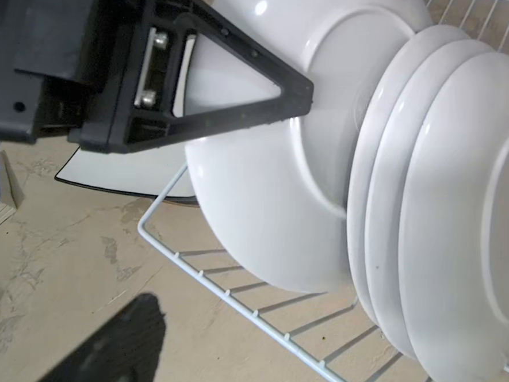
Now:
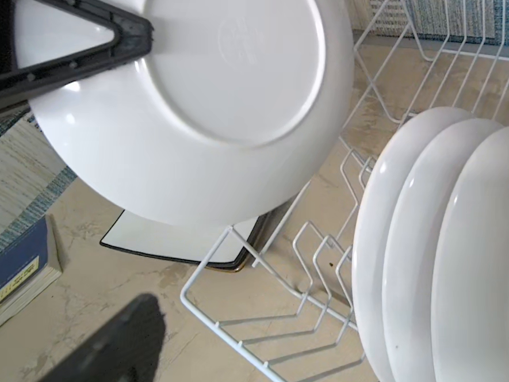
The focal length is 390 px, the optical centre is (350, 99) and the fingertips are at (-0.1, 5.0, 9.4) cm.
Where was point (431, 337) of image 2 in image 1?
[398, 265]
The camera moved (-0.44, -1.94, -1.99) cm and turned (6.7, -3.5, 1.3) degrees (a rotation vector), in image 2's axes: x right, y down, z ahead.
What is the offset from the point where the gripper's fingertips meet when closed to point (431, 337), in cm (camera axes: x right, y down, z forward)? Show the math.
In image 1: (398, 265)
Lens distortion: small, but non-square pixels can throw off triangulation
Depth by eye ≈ 20.8 cm
Right of the camera ≈ 4.3 cm
Down from the camera ≈ 11.9 cm
From the fingertips = (right, down, depth) − fingertips = (4.3, 11.9, 20.8) − (-0.1, 5.0, 9.4) = (4.4, 6.9, 11.4) cm
Between the fingers? no
